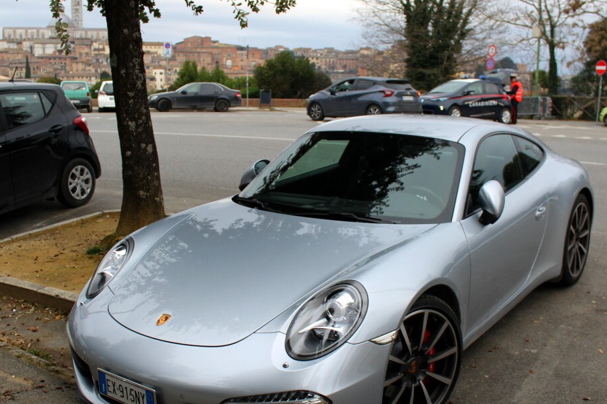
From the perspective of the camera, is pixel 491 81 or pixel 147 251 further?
pixel 491 81

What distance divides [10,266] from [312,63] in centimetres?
4918

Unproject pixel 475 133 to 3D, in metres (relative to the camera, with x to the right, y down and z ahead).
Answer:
(1.10, -0.44, 4.54)

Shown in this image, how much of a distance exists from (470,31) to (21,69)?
37.6 metres

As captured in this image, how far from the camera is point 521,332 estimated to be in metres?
4.71

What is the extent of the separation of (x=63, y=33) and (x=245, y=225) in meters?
4.09

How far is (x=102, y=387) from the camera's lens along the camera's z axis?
320 cm

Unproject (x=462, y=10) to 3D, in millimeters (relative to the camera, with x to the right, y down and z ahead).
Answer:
(10094, -12186, 45323)

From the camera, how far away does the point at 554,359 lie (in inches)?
168

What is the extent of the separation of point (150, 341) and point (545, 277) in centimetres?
308

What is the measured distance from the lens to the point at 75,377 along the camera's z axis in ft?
12.0

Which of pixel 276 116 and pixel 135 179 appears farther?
pixel 276 116

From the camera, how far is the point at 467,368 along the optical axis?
163 inches

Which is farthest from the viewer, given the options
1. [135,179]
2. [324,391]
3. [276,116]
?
[276,116]

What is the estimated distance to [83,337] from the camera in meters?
3.34

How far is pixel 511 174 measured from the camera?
4.79 metres

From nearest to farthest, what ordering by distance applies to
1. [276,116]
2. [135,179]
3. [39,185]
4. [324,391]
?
[324,391], [135,179], [39,185], [276,116]

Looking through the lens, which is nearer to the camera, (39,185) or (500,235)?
(500,235)

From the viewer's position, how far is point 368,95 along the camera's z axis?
77.3 ft

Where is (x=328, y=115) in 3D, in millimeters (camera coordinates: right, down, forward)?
(851, -3010, 24461)

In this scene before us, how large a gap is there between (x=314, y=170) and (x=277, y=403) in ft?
6.68

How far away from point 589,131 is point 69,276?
71.6ft

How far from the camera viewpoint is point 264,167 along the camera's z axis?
5138 mm
